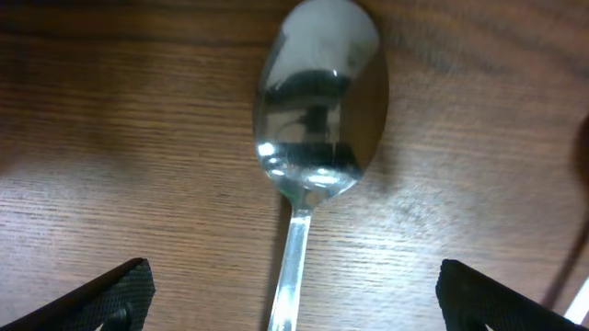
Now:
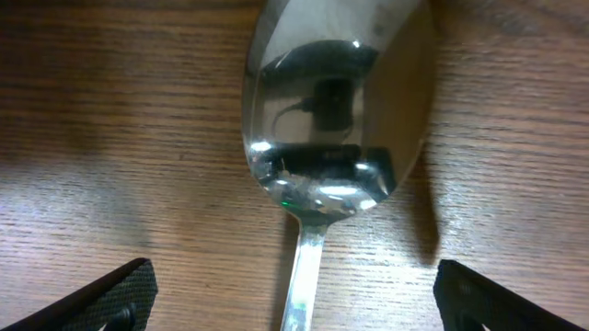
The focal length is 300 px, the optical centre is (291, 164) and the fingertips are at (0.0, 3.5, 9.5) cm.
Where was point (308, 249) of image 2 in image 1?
[298, 228]
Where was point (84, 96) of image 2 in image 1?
[130, 105]
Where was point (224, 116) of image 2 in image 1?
[236, 123]
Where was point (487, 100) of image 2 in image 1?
[429, 116]
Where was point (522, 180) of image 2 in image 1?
[459, 177]
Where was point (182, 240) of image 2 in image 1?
[196, 224]
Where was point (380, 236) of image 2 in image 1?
[355, 222]
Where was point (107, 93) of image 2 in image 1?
[148, 103]
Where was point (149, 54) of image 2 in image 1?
[184, 76]
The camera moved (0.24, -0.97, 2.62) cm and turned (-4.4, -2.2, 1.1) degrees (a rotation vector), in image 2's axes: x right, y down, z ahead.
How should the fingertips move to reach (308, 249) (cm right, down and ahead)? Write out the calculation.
Same point in image 1: (298, 228)
Lens distortion: small
With the camera's turn undone = (298, 228) rotated by (4.4, 2.2, -1.1) degrees = (310, 204)
Parallax in y = 204 - 249 = -45 px
Pixels from centre = 204 - 164 = 40 px
Depth = (focal length × move down - pixels from centre × move ahead) / parallax = (300 × (-0.97) - 40 × 2.62) / (-45) = (-291 - 104.8) / (-45) = -395.8 / (-45) = 8.8 cm
Right of the camera = (x - centre x) × depth / focal length = (308 - 291) × 8.8 / 300 = 0.5 cm
Down from the camera = (y - centre y) × depth / focal length = (249 - 164) × 8.8 / 300 = 2.5 cm
Offset = (right, down, depth) - fingertips = (0.5, 2.5, 8.8) - (0.0, 3.5, 9.5) = (0.5, -1.0, -0.7) cm
Between the fingers? maybe
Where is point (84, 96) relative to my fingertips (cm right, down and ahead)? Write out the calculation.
Same point in image 1: (130, 105)
Lens distortion: small
With the camera's turn undone = (130, 105) rotated by (4.4, 2.2, -1.1) degrees = (141, 85)
Parallax in x = 141 - 84 = 57 px
Pixels from centre = 141 - 291 = -150 px
Depth = (focal length × move right - pixels from centre × move ahead) / parallax = (300 × 0.24 - (-150) × 2.62) / 57 = (72 - (-393)) / 57 = 465 / 57 = 8.2 cm
Right of the camera = (x - centre x) × depth / focal length = (84 - 291) × 8.2 / 300 = -5.7 cm
Down from the camera = (y - centre y) × depth / focal length = (96 - 164) × 8.2 / 300 = -1.9 cm
Offset = (right, down, depth) - fingertips = (-5.7, -1.9, 8.2) - (0.0, 3.5, 9.5) = (-5.7, -5.4, -1.3) cm
Between the fingers? no
